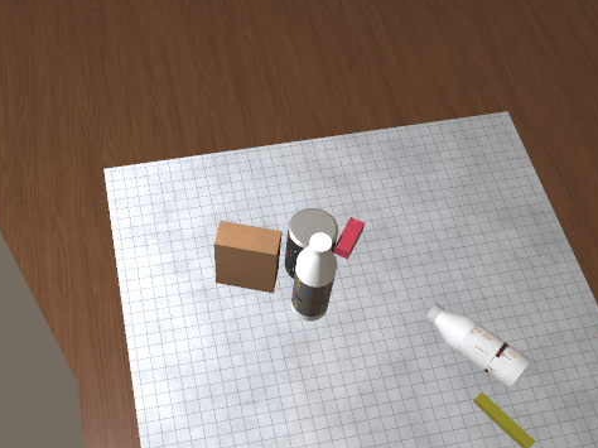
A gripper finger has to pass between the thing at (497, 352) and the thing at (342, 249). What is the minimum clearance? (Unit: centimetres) 15.8
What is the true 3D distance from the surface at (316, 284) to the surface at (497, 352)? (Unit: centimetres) 28.4
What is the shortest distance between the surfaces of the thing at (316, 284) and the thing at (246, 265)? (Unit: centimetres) 3.0
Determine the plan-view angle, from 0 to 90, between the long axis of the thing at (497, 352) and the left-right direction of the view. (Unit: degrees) 38
